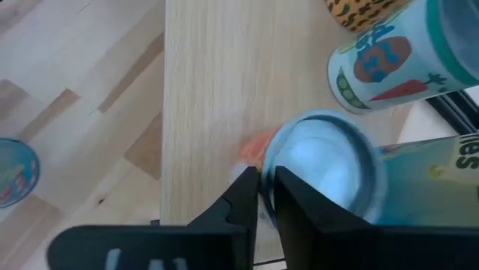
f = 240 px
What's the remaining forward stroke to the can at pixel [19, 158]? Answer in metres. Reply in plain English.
Ignoring sideways offset, the can at pixel [19, 158] is ahead of the fingertips along the gripper's axis by 0.088m.
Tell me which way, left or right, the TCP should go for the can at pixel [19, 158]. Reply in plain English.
From the hand's current position, the can at pixel [19, 158] is to the left.
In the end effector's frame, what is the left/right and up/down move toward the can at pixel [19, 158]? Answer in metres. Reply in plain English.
To center the can at pixel [19, 158] on the tool axis, the gripper moves 0.204m to the left and 0.034m down.
